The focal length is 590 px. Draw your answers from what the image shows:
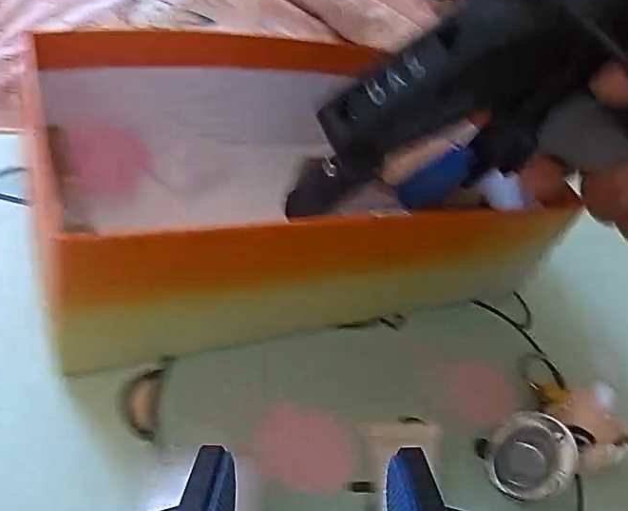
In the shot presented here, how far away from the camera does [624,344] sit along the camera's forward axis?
0.323 m

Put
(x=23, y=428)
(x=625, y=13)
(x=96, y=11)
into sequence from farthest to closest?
(x=96, y=11) > (x=23, y=428) > (x=625, y=13)

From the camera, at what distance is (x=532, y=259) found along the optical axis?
0.947 ft

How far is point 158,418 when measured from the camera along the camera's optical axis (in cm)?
19.3

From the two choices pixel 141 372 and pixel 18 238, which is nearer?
pixel 141 372

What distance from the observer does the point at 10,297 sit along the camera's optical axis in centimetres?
20.3

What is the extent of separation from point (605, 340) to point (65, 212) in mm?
303

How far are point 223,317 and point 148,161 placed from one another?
0.108 metres

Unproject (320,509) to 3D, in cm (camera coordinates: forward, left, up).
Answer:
(19.0, -0.3, -8.8)

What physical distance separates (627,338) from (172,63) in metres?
0.307

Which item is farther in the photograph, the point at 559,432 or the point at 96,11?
the point at 96,11

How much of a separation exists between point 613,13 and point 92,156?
0.712 feet

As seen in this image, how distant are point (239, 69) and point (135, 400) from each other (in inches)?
6.53

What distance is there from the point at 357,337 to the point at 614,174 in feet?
0.417

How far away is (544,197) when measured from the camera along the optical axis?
27.1 cm

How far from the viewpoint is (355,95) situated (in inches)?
7.48

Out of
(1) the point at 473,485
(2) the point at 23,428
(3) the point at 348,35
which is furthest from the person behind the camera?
(3) the point at 348,35

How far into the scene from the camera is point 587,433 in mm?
227

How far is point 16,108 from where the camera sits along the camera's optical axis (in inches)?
15.95

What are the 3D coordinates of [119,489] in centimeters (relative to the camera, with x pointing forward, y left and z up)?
(17.0, 6.3, -7.4)

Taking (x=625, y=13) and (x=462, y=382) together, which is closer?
(x=625, y=13)

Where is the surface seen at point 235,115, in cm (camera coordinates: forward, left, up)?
(29.5, 4.0, 7.3)

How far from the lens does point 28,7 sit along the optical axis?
16.30 inches
